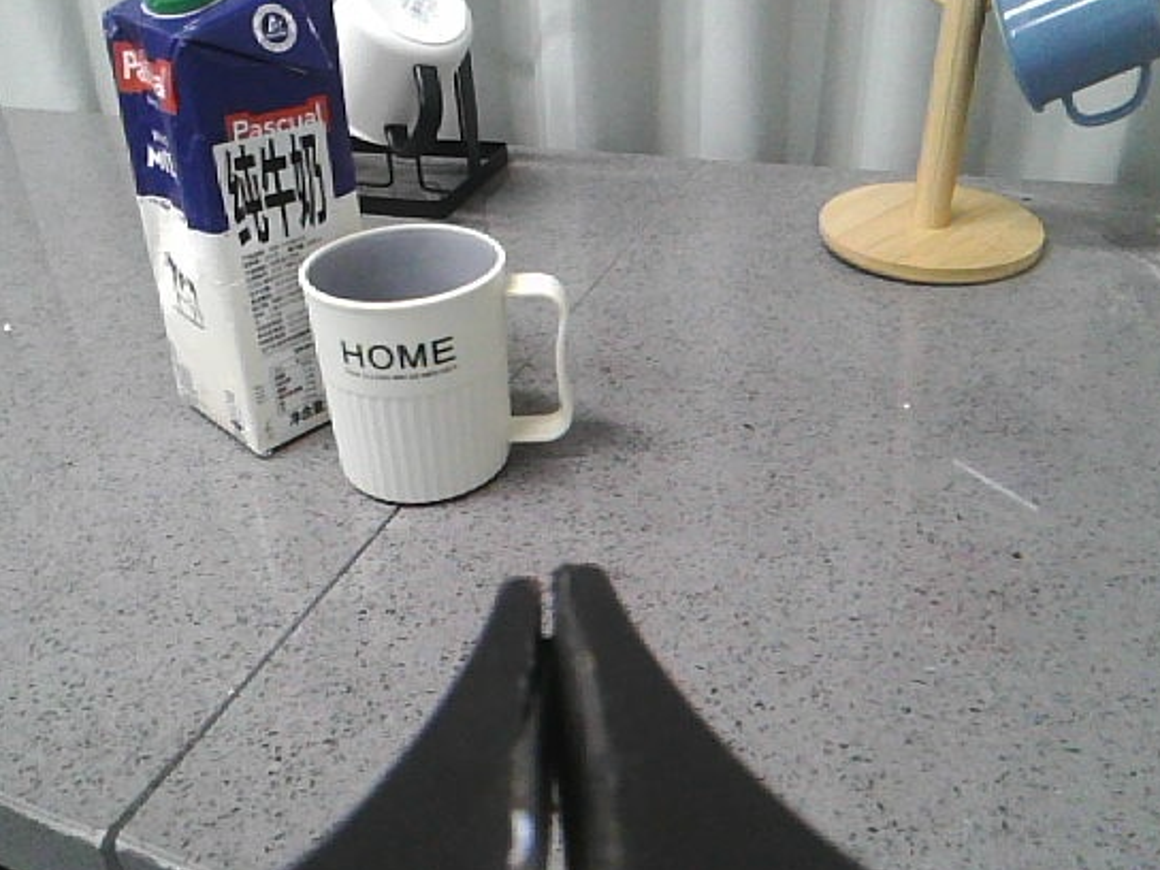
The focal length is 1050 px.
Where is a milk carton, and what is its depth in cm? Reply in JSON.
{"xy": [222, 45], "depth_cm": 39.2}
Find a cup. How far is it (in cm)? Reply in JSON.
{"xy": [410, 404], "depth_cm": 41.3}
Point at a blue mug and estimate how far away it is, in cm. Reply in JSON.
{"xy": [1080, 20], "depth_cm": 53.1}
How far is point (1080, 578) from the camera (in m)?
0.381
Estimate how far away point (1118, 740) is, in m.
0.320
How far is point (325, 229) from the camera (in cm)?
45.2
